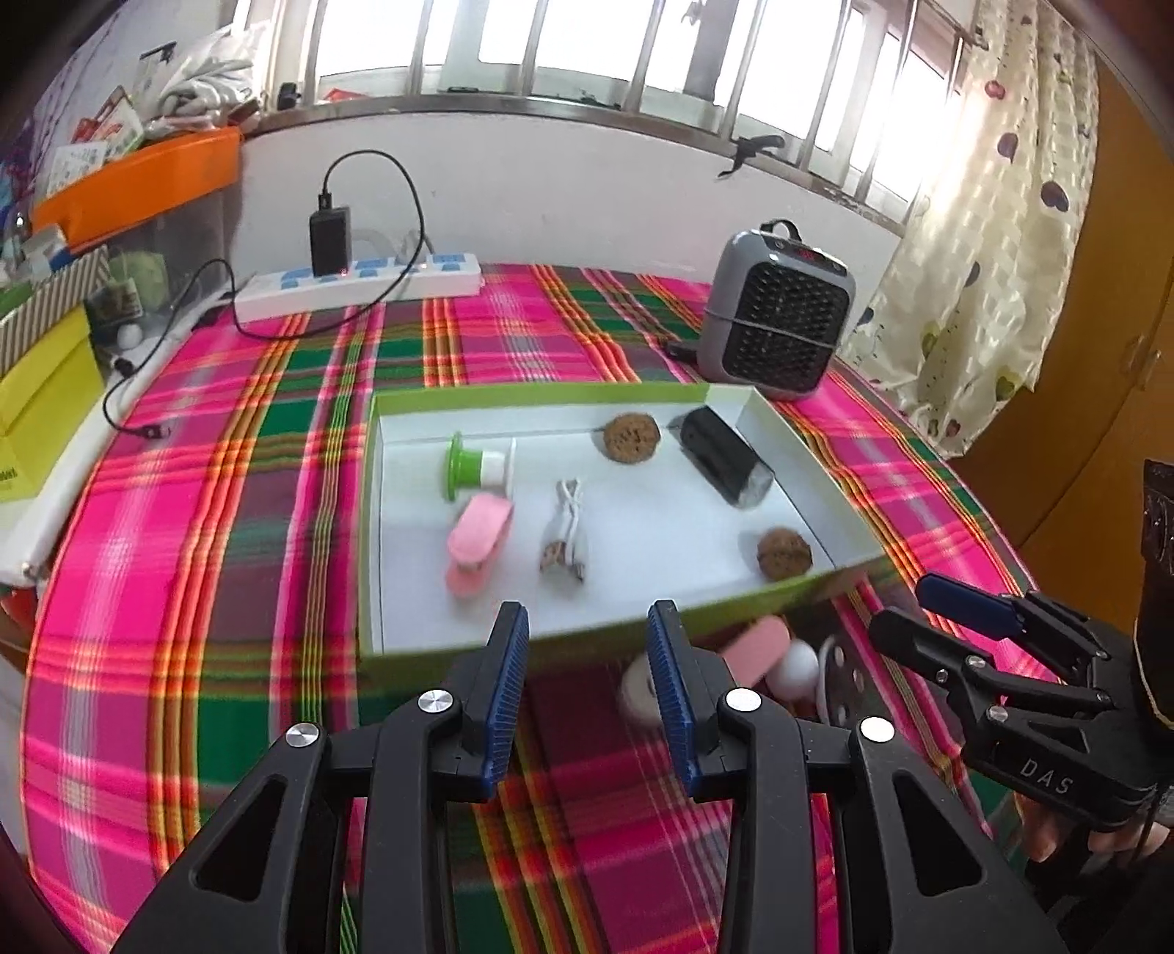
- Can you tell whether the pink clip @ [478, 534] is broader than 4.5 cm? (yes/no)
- No.
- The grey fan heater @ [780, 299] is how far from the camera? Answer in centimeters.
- 28.7 cm.
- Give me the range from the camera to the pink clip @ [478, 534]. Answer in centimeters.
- 17.5 cm.
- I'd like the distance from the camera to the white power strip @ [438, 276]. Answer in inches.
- 14.7 in.
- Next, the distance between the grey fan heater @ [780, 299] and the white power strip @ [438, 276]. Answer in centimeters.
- 30.0 cm.
